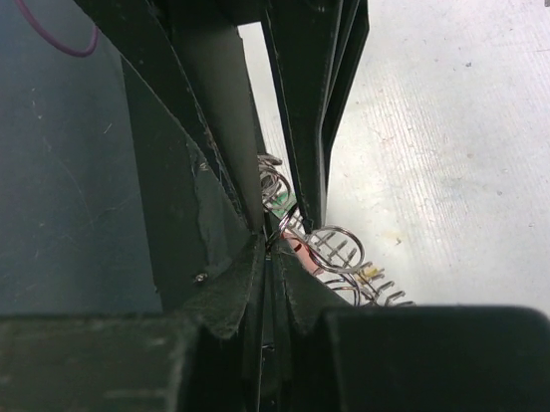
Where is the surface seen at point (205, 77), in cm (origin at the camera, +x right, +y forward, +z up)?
(-1.9, 10.5, 3.5)

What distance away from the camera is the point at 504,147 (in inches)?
14.27

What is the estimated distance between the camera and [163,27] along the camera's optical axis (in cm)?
9.2

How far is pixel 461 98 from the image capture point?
38.0cm

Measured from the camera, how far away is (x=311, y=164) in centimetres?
11.7

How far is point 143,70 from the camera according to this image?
0.101 m

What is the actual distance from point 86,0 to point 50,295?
0.474 metres

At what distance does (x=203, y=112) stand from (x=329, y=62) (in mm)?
37

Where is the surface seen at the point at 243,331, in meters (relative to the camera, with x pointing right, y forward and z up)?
(-0.005, 0.068, -0.022)

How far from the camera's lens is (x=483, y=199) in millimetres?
361

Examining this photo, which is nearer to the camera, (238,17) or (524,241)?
(238,17)

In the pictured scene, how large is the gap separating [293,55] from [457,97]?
1.130 feet

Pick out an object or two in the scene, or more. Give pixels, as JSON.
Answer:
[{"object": "keyring", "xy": [333, 248]}]

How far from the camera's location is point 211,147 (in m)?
0.116

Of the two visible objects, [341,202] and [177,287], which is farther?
[177,287]

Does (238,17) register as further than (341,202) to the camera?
No

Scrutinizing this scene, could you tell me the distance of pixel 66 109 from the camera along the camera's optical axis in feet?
1.680

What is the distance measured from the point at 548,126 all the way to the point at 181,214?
14.77 inches
